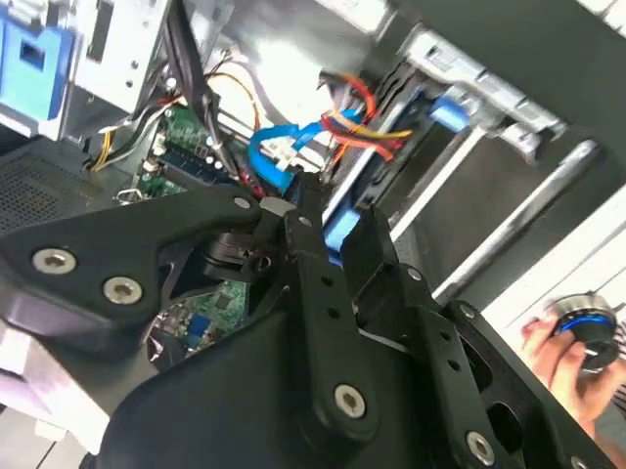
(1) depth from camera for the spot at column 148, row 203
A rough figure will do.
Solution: approx. 9cm
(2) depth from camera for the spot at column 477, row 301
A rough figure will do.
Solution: approx. 22cm
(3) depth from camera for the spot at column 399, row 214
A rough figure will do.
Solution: approx. 22cm
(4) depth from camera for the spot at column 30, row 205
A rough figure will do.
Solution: approx. 31cm
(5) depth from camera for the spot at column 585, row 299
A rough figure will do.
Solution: approx. 41cm
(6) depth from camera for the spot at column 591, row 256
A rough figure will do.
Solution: approx. 40cm
